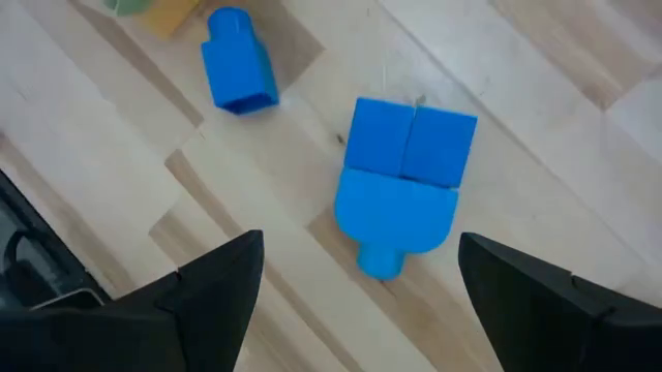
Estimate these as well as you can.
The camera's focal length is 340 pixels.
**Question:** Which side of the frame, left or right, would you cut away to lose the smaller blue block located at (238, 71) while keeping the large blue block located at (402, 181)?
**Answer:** Left.

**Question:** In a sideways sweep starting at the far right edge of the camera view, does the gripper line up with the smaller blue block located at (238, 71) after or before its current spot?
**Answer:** After.

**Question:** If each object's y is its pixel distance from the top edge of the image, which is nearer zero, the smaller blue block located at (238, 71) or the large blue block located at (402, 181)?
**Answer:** The smaller blue block.

